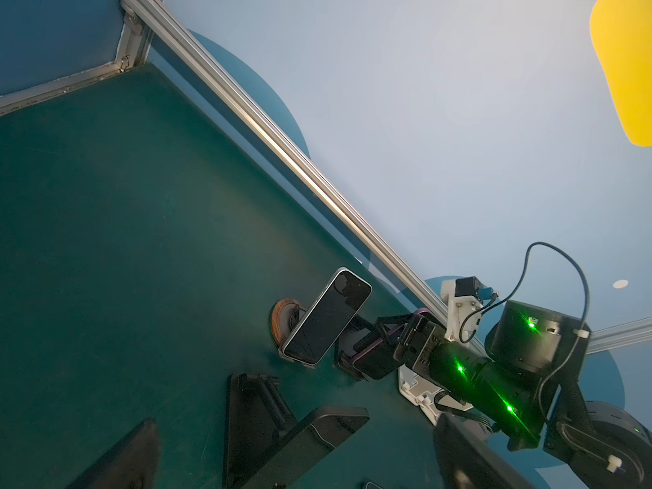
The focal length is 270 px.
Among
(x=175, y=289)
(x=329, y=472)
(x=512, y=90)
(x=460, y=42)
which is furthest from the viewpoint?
(x=512, y=90)

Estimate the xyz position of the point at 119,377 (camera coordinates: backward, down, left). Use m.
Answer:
(-0.233, 0.117, 0.195)

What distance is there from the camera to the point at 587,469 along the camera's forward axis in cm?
23.2

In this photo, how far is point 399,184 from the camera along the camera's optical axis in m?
0.571

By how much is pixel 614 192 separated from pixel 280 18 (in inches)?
24.93

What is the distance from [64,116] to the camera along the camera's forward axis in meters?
0.307

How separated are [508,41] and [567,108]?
14.2cm

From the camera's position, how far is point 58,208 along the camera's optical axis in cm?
25.9

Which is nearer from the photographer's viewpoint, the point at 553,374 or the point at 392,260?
the point at 553,374

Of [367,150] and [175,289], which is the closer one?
[175,289]

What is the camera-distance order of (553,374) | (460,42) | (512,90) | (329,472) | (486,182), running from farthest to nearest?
(486,182) → (512,90) → (460,42) → (329,472) → (553,374)

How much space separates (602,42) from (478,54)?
0.149 m

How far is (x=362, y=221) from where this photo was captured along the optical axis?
0.593 meters

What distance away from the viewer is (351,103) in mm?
491

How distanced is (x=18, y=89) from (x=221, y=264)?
31.9cm

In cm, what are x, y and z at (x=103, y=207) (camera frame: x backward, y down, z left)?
(-29.3, -4.0, 25.7)

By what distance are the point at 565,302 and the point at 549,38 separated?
0.553 metres

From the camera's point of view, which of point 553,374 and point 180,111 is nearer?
point 553,374

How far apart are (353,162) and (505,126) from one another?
0.251 metres

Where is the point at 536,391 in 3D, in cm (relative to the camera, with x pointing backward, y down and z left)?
(-26.1, 12.5, -18.8)

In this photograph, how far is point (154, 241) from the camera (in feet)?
1.048

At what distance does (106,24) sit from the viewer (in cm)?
39.2

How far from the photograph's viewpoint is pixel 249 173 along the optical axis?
517mm
